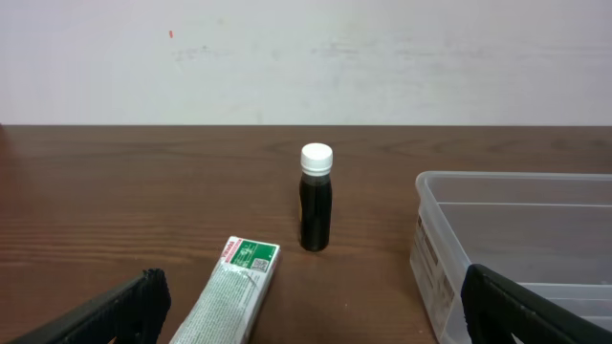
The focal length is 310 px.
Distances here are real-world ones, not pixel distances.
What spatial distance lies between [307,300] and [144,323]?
0.720 feet

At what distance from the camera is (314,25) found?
525 millimetres

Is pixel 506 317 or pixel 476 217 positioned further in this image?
pixel 476 217

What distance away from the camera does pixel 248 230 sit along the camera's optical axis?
360 mm

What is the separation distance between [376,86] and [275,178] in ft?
0.897

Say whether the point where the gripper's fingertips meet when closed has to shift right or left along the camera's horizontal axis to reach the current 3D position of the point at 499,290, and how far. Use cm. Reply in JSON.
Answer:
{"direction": "right", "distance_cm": 4.9}

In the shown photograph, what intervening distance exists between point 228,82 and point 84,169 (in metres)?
0.271

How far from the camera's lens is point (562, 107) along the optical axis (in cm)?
61.4

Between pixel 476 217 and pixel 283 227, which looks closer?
pixel 476 217

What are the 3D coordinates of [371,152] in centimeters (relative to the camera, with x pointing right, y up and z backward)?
(10.7, 3.5, -52.8)

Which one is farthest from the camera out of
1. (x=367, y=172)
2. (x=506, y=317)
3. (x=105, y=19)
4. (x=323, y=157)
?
(x=105, y=19)

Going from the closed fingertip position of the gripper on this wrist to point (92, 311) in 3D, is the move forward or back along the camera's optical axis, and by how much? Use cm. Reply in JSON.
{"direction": "back", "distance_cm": 2.9}

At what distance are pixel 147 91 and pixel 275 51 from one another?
9.90 inches

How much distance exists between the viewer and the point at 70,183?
43.0 centimetres

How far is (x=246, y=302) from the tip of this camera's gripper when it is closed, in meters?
0.175

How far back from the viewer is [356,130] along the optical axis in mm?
603

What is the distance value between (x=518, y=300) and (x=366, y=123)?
1.863ft

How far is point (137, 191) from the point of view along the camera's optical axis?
1.381 ft

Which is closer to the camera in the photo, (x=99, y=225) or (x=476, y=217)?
(x=476, y=217)

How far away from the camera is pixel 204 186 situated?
0.433 metres

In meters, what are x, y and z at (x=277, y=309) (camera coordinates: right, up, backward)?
(-0.027, -0.122, -0.276)

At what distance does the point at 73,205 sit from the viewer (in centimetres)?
39.0

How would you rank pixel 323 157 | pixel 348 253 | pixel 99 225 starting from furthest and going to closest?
pixel 99 225
pixel 348 253
pixel 323 157

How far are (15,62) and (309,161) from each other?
23.73 inches

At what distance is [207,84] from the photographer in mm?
572

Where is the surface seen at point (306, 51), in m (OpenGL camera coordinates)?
(-0.004, 0.214, -0.545)

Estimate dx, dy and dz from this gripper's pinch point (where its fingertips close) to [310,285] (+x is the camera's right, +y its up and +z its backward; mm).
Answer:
(3, -75, -203)
